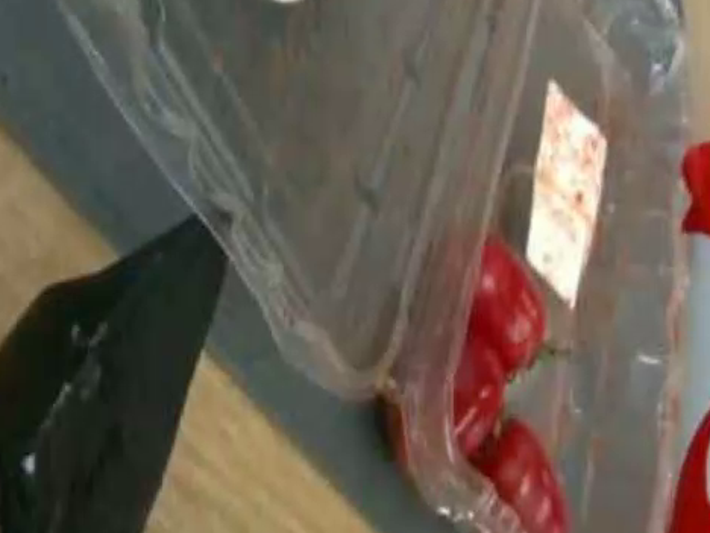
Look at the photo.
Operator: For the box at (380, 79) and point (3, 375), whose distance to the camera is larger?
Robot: the box at (380, 79)
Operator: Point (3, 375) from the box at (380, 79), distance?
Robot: approx. 11.6cm
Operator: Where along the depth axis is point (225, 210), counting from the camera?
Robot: approx. 14.0cm
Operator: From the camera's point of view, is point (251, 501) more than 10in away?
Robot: no
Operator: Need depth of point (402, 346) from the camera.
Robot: approx. 16.0cm
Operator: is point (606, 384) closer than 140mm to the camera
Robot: no
